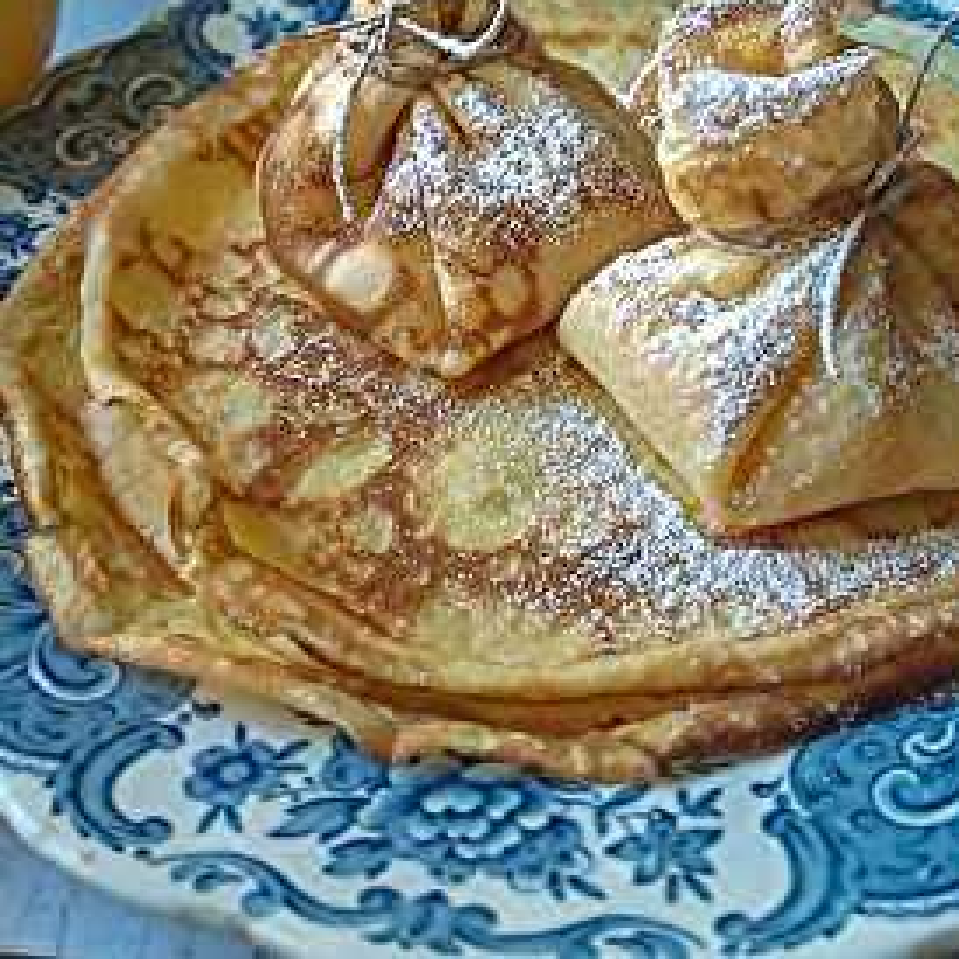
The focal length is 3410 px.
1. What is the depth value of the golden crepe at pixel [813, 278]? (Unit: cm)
Its depth is about 63.3cm.
